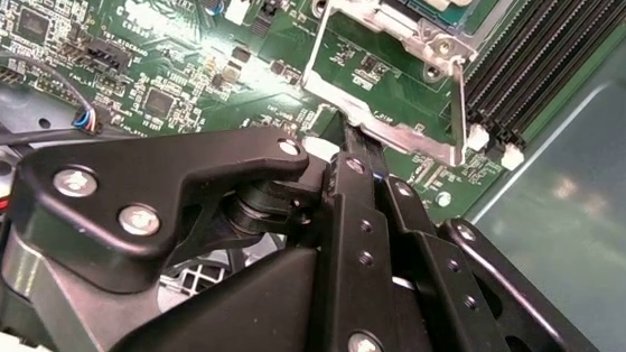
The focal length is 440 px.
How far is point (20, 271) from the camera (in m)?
0.070
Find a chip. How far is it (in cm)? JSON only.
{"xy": [34, 25], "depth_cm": 18.4}
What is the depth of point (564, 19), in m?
0.182
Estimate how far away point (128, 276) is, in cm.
6.7
